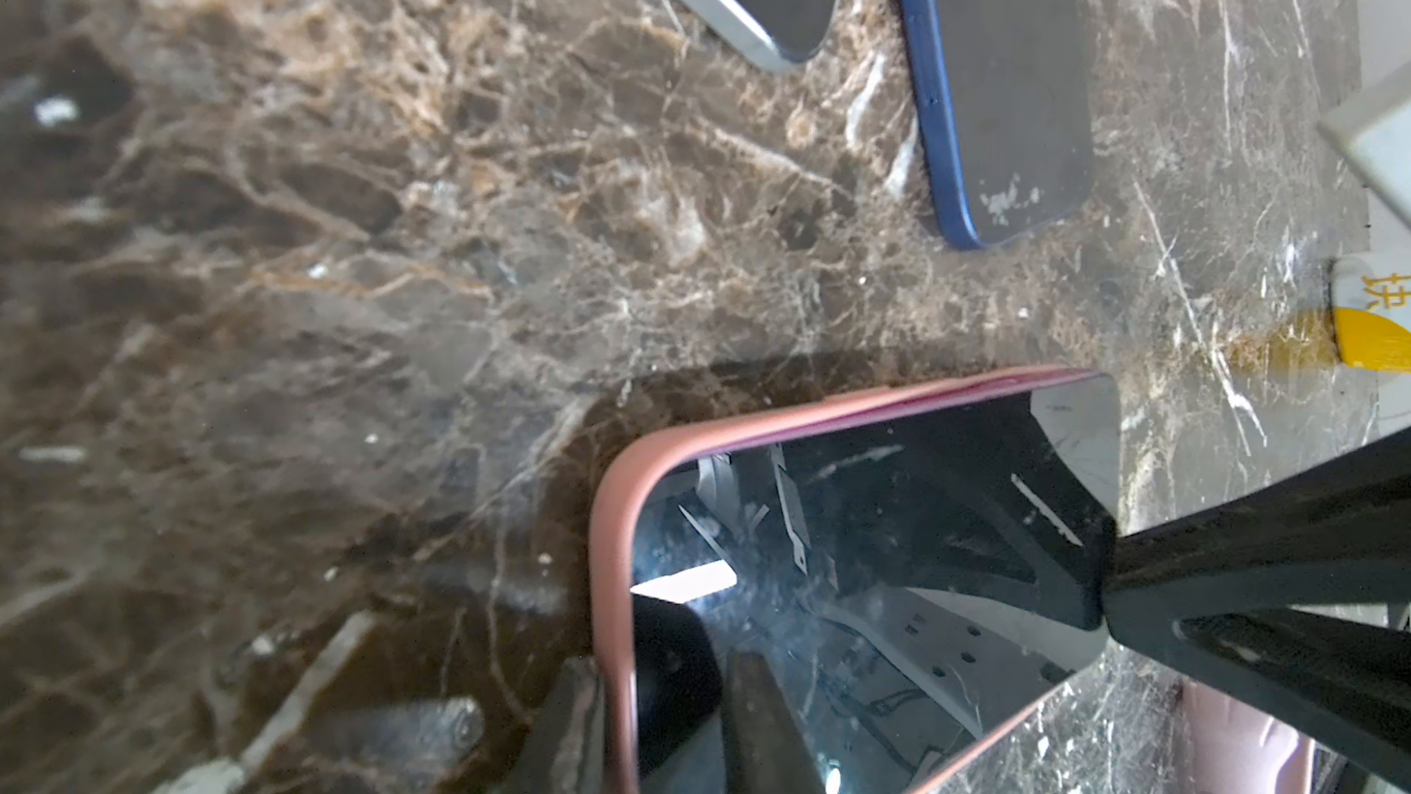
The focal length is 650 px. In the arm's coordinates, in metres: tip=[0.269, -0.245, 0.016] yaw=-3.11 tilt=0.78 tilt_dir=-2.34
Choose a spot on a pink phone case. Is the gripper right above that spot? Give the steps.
Pink phone case: at (614, 550)
Going straight down, the gripper lands at: (656, 703)
Offset right in the image ≈ -0.008 m
Offset up in the image ≈ 0.022 m
Image right, in the arm's axes = (cos(yaw), sin(yaw)) = (cos(-3.11), sin(-3.11)) = (-1.000, -0.032)
Image up, in the arm's axes = (-sin(yaw), cos(yaw)) = (0.032, -1.000)
Move = offset right × image right + offset up × image up = -0.008 × (-1.000, -0.032) + 0.022 × (0.032, -1.000) = (0.009, -0.022) m
New position = tip + move = (0.269, -0.245) + (0.009, -0.022) = (0.278, -0.267) m
Distance to move = √(0.009² + (-0.022)²) = 0.024 m
Lined up (within 0.02 m)? 0.024 ≥ 0.02, so no
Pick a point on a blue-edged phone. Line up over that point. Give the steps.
Blue-edged phone: at (998, 77)
Going straight down, the gripper lands at: (656, 703)
Offset right in the image ≈ 0.099 m
Offset up in the image ≈ 0.109 m
Image right, in the arm's axes = (cos(yaw), sin(yaw)) = (cos(-3.11), sin(-3.11)) = (-1.000, -0.032)
Image up, in the arm's axes = (-sin(yaw), cos(yaw)) = (0.032, -1.000)
Move = offset right × image right + offset up × image up = 0.099 × (-1.000, -0.032) + 0.109 × (0.032, -1.000) = (-0.096, -0.112) m
New position = tip + move = (0.269, -0.245) + (-0.096, -0.112) = (0.173, -0.357) m
Distance to move = √((-0.096)² + (-0.112)²) = 0.148 m
Lined up before moving (within 0.02 m)? 0.148 ≥ 0.02, so no
